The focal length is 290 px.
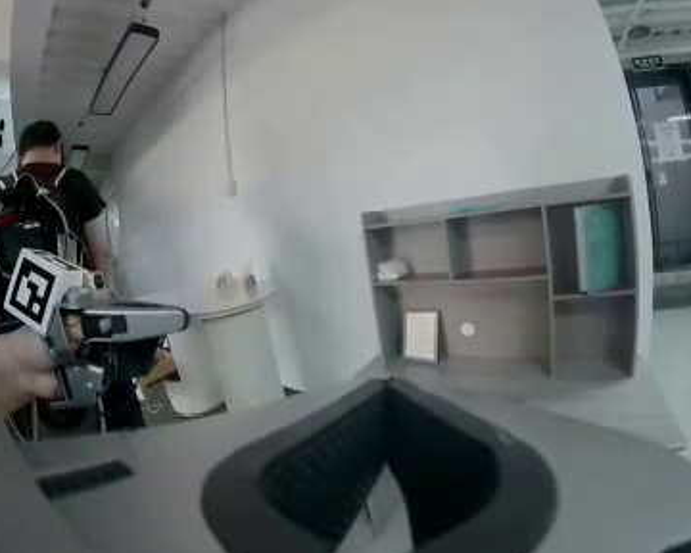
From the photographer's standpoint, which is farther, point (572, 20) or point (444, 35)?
point (444, 35)

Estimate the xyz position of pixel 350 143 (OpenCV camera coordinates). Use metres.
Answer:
(0.010, -0.569, 1.157)

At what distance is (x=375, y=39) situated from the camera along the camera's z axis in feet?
3.18

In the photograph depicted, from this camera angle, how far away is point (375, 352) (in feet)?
4.38

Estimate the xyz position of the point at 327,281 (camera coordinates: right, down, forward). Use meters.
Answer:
(-0.089, 0.024, 1.412)

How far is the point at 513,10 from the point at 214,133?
1.85 metres

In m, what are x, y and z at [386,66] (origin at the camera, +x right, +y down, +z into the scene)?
(0.146, -0.844, 0.974)

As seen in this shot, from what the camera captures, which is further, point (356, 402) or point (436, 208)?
point (436, 208)

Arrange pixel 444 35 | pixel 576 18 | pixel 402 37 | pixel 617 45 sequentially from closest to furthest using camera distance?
pixel 576 18, pixel 444 35, pixel 402 37, pixel 617 45

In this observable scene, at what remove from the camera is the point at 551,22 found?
0.58m

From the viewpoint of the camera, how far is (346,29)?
1032mm

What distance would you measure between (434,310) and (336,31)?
132.5 cm

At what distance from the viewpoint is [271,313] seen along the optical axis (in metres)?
1.74

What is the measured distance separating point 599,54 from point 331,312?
1.52 metres

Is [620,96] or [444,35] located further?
[444,35]

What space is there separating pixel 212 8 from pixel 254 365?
7.271 feet

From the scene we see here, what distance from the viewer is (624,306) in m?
0.68

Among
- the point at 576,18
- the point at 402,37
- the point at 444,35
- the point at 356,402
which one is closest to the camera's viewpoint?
the point at 356,402

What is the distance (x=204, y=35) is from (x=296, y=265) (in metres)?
1.93

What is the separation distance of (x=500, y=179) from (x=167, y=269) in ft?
9.30

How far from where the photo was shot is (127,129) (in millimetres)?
2932

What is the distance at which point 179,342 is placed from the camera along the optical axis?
1.59m

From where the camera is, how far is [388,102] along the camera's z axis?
3.313 ft
